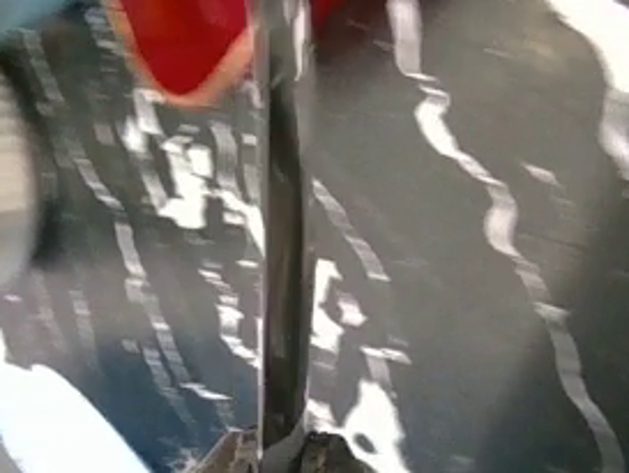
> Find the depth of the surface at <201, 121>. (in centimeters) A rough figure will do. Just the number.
25
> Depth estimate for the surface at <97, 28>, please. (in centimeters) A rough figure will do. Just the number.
28
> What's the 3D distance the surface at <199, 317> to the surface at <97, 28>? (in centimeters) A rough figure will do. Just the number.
9
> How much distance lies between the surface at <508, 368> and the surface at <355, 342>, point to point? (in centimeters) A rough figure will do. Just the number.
4
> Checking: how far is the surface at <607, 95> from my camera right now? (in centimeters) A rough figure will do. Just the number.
15
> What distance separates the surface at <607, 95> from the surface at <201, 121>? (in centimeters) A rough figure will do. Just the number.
12
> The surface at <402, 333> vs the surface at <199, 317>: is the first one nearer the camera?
Yep
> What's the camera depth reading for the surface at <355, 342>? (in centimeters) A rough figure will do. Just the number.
21
